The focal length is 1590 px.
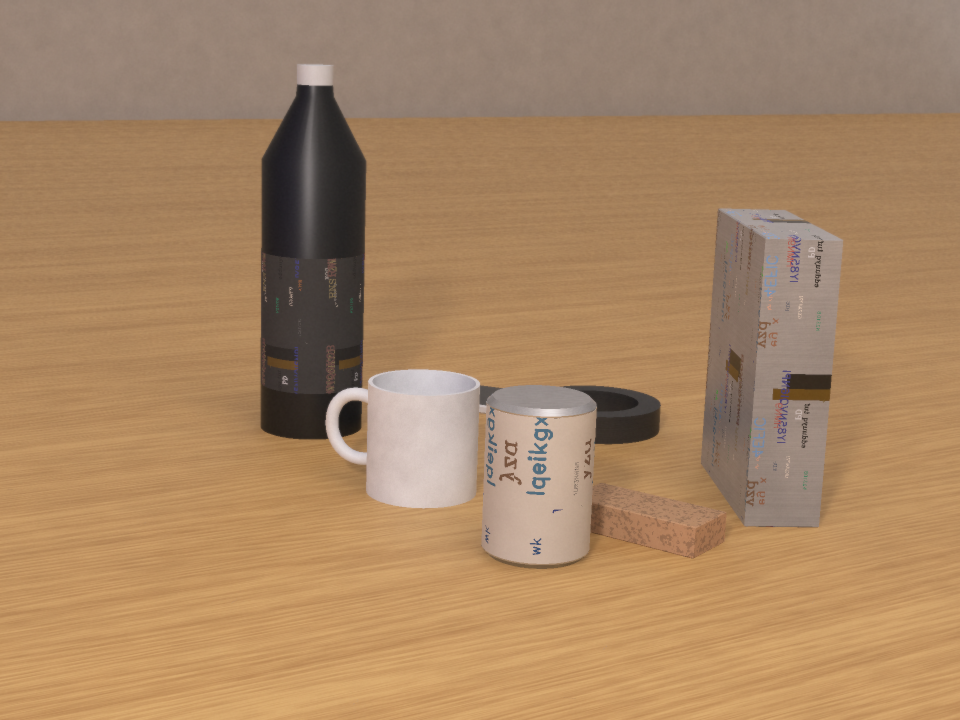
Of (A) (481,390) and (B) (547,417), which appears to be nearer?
(B) (547,417)

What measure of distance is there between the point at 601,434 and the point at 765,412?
24.6cm

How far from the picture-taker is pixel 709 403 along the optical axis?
128.8 centimetres

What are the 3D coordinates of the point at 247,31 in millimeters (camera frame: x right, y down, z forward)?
(-692, -977, 4733)

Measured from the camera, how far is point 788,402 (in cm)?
114.2

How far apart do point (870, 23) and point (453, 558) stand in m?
5.362

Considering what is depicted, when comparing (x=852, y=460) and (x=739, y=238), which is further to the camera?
(x=852, y=460)

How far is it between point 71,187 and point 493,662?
7.500 feet

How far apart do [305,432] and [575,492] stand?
0.364 metres

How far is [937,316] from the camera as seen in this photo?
2.008m

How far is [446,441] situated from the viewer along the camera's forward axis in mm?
1171

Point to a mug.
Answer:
[415,437]

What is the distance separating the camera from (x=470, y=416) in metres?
1.183

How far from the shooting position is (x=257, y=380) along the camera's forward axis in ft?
5.086

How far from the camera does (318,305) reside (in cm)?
132.5

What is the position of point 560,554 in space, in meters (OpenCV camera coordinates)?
(0.053, 0.129, 1.057)

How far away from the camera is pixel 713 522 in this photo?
3.626 ft

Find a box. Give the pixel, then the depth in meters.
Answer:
(770, 365), 1.135 meters
